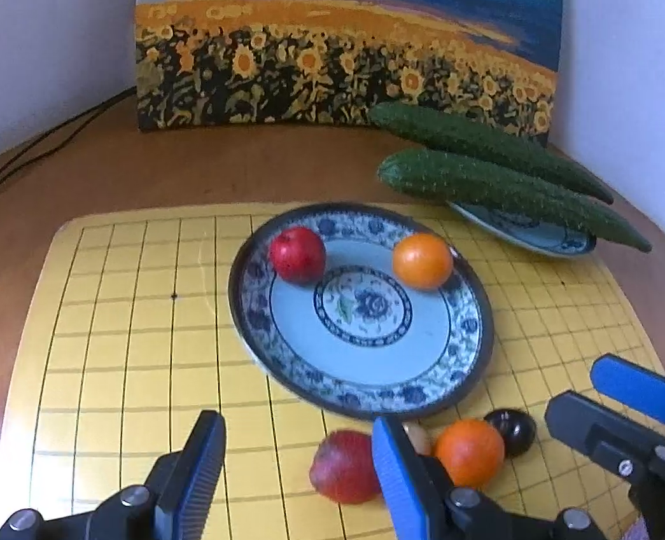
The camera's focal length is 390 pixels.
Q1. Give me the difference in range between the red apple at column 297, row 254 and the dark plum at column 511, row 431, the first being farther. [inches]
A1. 1.8

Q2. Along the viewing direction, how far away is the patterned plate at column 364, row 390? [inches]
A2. 7.0

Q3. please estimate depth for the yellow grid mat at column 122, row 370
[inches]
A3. 6.5

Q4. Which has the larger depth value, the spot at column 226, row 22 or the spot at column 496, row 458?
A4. spot at column 226, row 22

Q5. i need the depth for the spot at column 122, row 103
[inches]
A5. 14.9

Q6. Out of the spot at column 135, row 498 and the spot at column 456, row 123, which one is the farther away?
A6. spot at column 456, row 123

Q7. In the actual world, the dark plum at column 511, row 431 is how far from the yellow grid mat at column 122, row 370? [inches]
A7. 7.4

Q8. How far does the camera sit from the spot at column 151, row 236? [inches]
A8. 9.1

